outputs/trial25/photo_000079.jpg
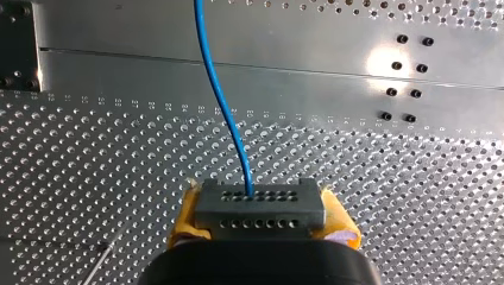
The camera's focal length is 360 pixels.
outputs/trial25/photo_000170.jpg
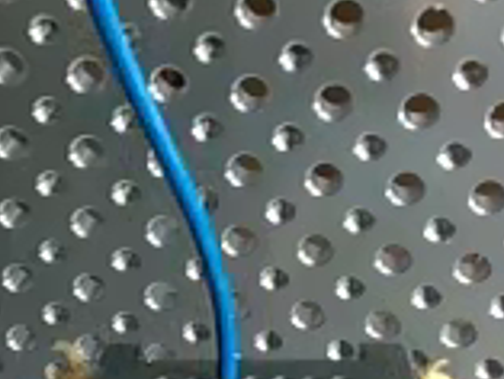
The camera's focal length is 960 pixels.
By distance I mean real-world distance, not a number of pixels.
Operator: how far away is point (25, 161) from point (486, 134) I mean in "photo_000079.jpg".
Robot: ~58.4 cm
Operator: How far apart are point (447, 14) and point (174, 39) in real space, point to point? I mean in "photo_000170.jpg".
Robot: They're about 6.3 cm apart.
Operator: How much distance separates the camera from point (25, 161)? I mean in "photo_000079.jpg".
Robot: Around 45.9 cm.
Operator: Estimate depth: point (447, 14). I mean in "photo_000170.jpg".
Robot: The depth is 22.4 cm.
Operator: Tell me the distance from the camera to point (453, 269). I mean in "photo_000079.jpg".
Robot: Roughly 51.2 cm from the viewpoint.
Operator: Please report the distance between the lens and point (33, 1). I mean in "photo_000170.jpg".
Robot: Looks like 23.1 cm.
